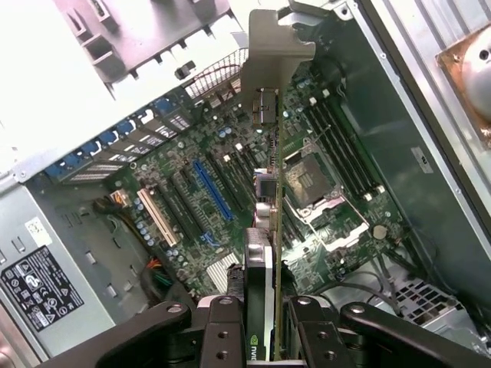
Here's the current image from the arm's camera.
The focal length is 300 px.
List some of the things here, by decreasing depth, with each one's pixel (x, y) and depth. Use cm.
green motherboard: [338, 214]; 41.3 cm
metal computer case: [387, 116]; 31.0 cm

